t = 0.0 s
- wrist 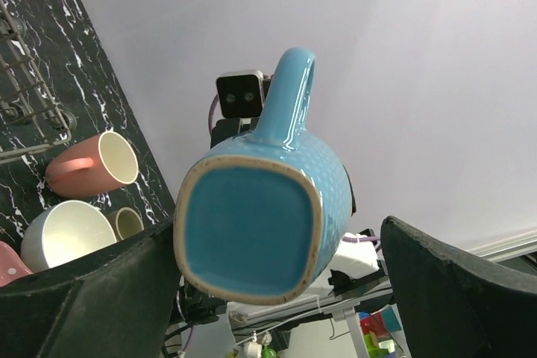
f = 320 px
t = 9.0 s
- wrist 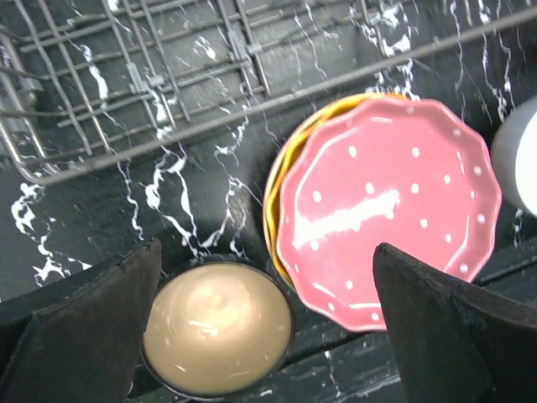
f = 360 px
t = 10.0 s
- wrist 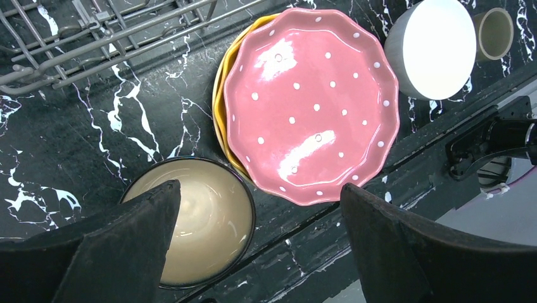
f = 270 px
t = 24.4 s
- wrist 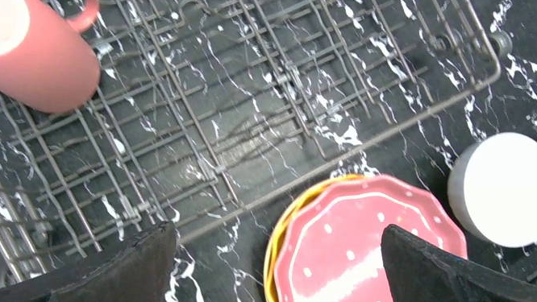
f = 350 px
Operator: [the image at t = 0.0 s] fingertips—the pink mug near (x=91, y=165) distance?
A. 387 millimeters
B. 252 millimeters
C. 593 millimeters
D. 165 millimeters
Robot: A
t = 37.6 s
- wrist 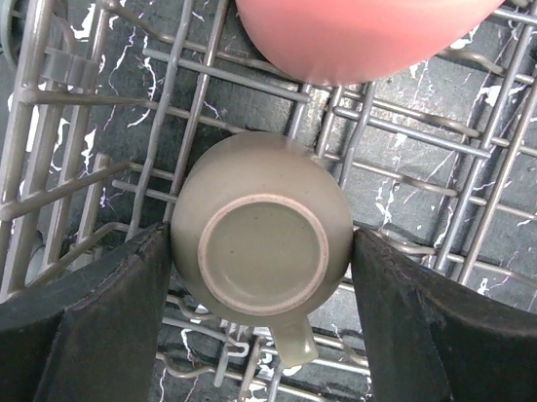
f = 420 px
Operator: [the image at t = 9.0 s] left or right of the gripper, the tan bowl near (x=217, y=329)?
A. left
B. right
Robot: A
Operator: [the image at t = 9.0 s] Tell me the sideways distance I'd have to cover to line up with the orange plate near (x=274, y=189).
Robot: Right by 5 millimeters
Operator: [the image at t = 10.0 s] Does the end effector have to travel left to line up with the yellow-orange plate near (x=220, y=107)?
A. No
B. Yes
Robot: B
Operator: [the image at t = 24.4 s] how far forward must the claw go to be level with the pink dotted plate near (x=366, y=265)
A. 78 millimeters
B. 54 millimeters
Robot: A
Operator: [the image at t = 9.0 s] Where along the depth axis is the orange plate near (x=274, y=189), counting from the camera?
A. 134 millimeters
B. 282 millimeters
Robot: B
